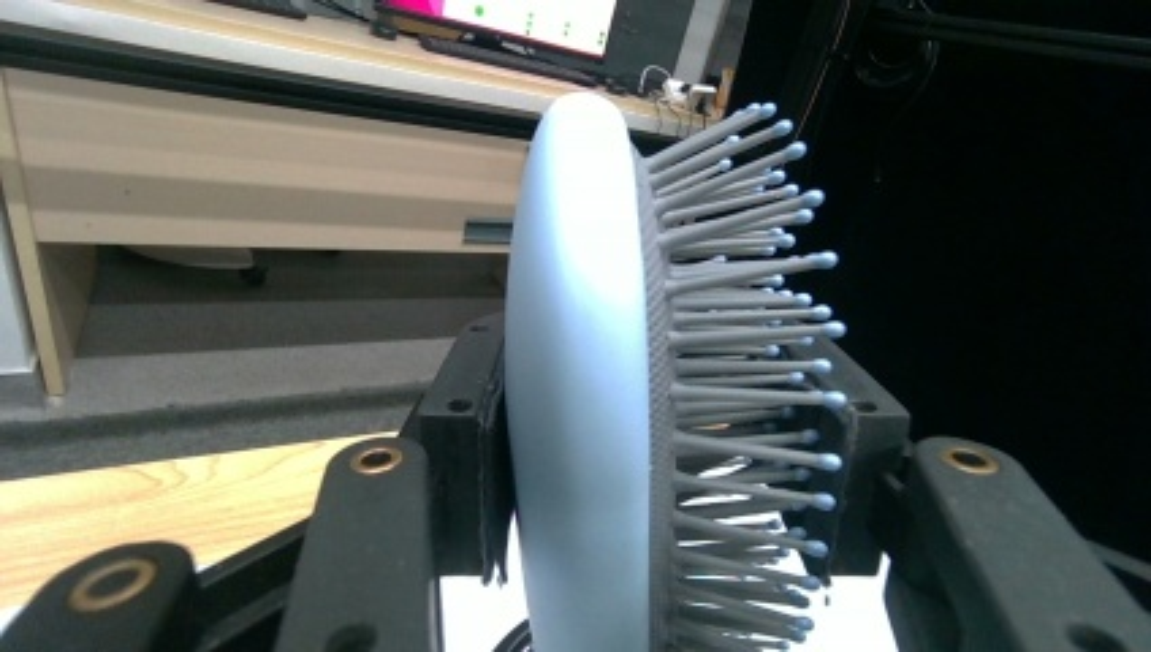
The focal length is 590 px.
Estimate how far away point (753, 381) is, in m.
0.087
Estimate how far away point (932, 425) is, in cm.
122.3
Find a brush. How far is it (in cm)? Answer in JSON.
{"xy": [666, 455], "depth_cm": 7.6}
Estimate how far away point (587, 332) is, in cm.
7.0
